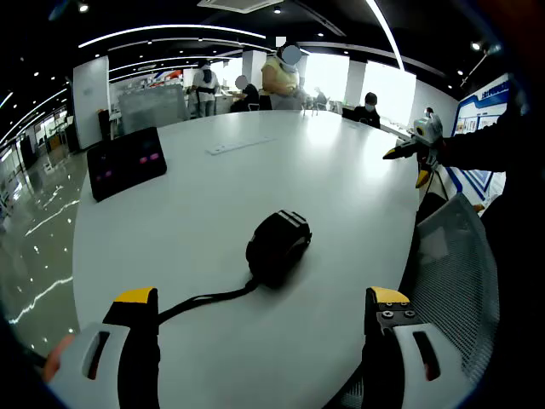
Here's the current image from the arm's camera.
Query: Check which of pixel (234,269) and pixel (353,104) is farther from the camera.
Result: Pixel (353,104)
Query: What's the straight distance from pixel (353,104) over to pixel (244,204)? Report lengths in millimeters. A rough figure will do.
Result: 5314 millimeters
Query: How far is it from pixel (174,290) over to pixel (129,199)? Report lengths in millimeters. A rough figure will do.
Result: 276 millimeters
Query: Could you estimate how far pixel (129,199) is from the camera? Report lengths in millimeters. A rough figure will do.
Result: 336 millimeters
Query: Which is closer: pixel (174,290), pixel (244,204)?
Result: Pixel (174,290)
Query: What is the distance between the camera and pixel (201,319)? Report lengths in millimeters. A rough figure will do.
Result: 178 millimeters
Query: What distance is pixel (291,216) from the camera at? Report lengths in millimeters. A rough figure will do.
Result: 212 millimeters
